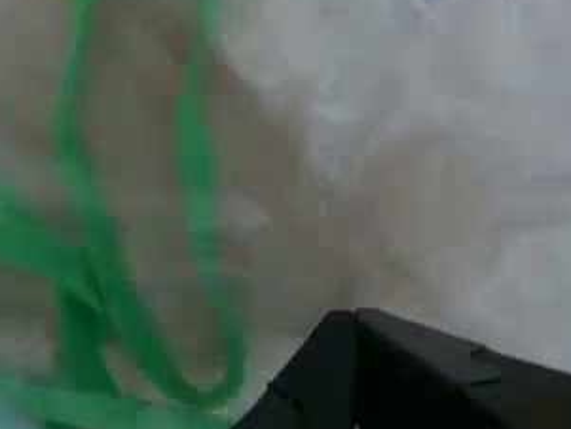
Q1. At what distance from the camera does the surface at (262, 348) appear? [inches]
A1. 4.3

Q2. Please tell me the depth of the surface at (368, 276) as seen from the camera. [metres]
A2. 0.108

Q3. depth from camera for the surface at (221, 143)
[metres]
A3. 0.096

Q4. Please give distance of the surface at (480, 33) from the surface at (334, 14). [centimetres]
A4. 2.5

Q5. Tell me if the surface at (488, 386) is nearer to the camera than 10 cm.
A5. yes

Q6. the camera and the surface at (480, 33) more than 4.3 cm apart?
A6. yes

